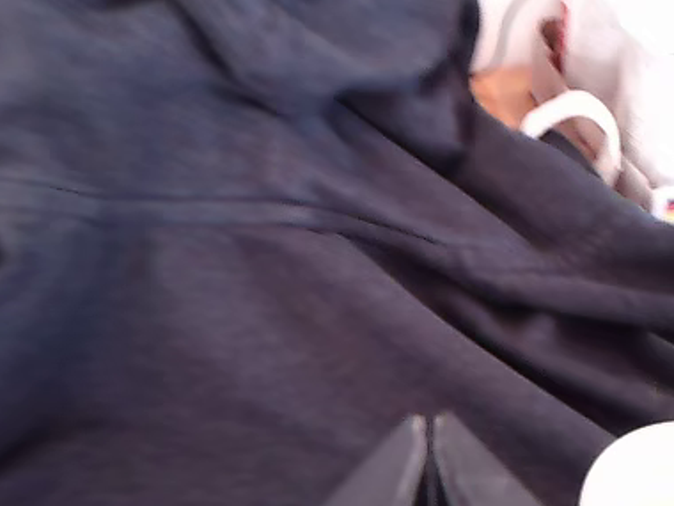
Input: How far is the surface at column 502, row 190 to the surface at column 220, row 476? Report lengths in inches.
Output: about 8.2 in
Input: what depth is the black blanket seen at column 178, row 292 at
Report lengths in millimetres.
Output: about 384 mm
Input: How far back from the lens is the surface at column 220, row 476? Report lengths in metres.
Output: about 0.354 m
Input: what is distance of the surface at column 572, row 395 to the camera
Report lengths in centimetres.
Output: about 36.8 cm
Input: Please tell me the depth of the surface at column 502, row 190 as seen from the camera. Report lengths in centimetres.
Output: about 43.4 cm
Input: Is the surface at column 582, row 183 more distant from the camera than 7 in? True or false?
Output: true
